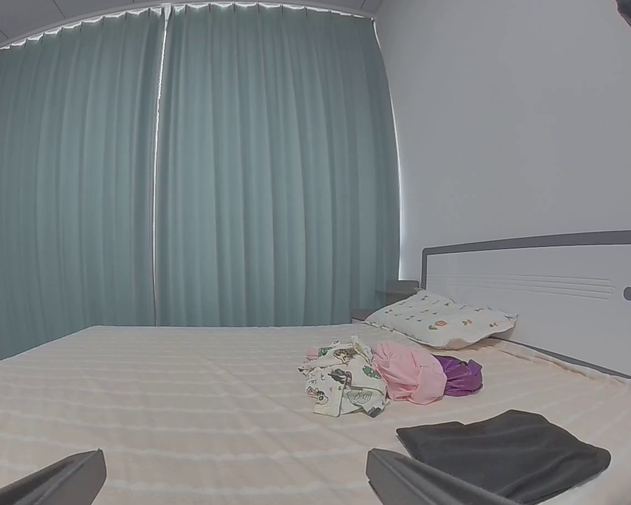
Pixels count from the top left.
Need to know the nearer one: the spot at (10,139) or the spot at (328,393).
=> the spot at (328,393)
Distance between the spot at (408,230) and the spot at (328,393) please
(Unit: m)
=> approx 1.69m
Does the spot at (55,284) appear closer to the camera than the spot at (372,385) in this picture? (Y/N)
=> N
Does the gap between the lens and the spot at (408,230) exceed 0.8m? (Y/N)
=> Y
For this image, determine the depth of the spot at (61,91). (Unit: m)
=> Its depth is about 1.52m.
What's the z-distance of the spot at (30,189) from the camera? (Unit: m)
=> About 1.41m.
